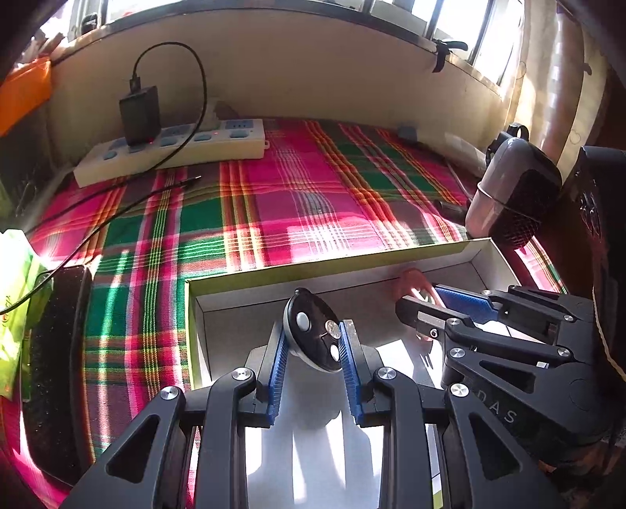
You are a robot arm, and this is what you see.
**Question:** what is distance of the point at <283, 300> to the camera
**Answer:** Close to 14.8 cm.

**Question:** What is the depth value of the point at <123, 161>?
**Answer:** That's 19.3 cm.

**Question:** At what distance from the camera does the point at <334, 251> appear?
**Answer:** Its depth is about 18.4 cm.

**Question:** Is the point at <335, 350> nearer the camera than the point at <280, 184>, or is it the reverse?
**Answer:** The nearer one is the point at <335, 350>.

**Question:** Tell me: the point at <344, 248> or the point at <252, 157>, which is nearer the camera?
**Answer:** Closer: the point at <344, 248>

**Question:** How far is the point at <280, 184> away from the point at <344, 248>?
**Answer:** Around 9.5 cm, point to point.

